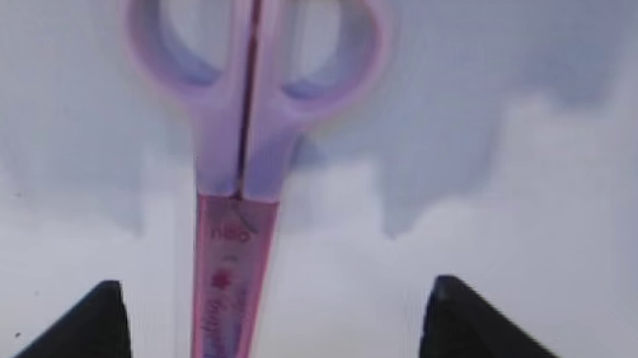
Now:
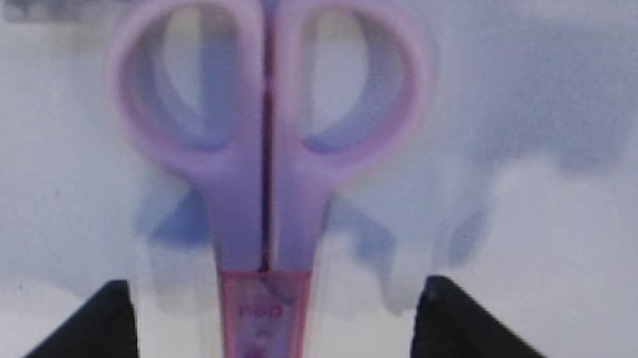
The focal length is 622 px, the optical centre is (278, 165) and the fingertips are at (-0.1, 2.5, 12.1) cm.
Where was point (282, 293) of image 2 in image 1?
[250, 222]
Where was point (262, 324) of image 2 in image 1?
[230, 247]
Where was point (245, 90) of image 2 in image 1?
[234, 34]
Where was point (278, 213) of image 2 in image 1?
[253, 147]
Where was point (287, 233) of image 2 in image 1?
[258, 166]
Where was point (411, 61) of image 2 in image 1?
[375, 24]
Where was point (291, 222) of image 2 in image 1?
[263, 156]
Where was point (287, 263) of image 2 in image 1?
[256, 193]
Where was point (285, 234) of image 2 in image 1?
[256, 166]
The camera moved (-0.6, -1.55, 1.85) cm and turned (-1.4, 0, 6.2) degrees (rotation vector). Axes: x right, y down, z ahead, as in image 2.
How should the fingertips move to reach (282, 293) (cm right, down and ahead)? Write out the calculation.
Same point in image 1: (250, 222)
Lens distortion: small
Without the rotation = (250, 222) rotated by (1.4, 0, -6.2) degrees = (256, 209)
Parallax in y = 209 - 293 = -84 px
Pixels from centre = 209 - 165 = 44 px
Depth = (focal length * move down - pixels from centre * move ahead) / parallax = (622 * (-1.55) - 44 * 1.85) / (-84) = (-964.1 - 81.4) / (-84) = -1045.5 / (-84) = 12.4 cm
Right of the camera = (x - centre x) * depth / focal length = (282 - 278) * 12.4 / 622 = 0.1 cm
Down from the camera = (y - centre y) * depth / focal length = (293 - 165) * 12.4 / 622 = 2.6 cm
Offset = (right, down, depth) - fingertips = (0.1, 2.6, 12.4) - (-0.1, 2.5, 12.1) = (0.2, 0.1, 0.3) cm
Between the fingers? yes
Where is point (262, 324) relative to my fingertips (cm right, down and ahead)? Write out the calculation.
Same point in image 1: (230, 247)
Lens distortion: small
Without the rotation = (230, 247) rotated by (1.4, 0, -6.2) degrees = (238, 236)
Parallax in y = 236 - 324 = -88 px
Pixels from centre = 236 - 165 = 71 px
Depth = (focal length * move down - pixels from centre * move ahead) / parallax = (622 * (-1.55) - 71 * 1.85) / (-88) = (-964.1 - 131.35) / (-88) = -1095.45 / (-88) = 12.4 cm
Right of the camera = (x - centre x) * depth / focal length = (262 - 278) * 12.4 / 622 = -0.3 cm
Down from the camera = (y - centre y) * depth / focal length = (324 - 165) * 12.4 / 622 = 3.2 cm
Offset = (right, down, depth) - fingertips = (-0.3, 3.2, 12.4) - (-0.1, 2.5, 12.1) = (-0.2, 0.7, 0.3) cm
Between the fingers? yes
